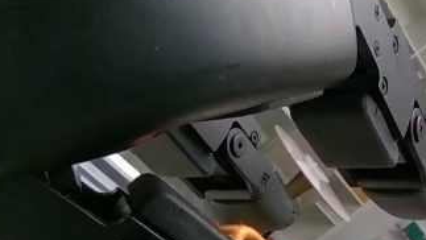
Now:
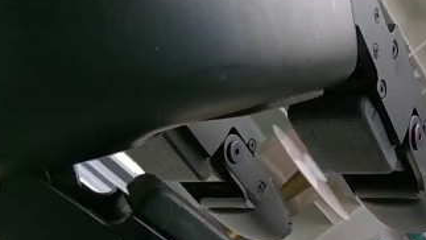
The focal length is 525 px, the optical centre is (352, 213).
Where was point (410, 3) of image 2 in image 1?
[414, 3]
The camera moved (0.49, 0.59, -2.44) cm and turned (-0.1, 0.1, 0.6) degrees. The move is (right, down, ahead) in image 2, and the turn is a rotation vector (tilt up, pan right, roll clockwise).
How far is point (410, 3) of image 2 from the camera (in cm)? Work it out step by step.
In image 1: (414, 3)
Lens distortion: small
Without the rotation = (414, 3) rotated by (0.1, -0.1, -0.6) degrees = (411, 1)
Disparity in y = 1 − 3 = -2 px, too small to triangulate
Estimated depth ≈ 365.7 cm
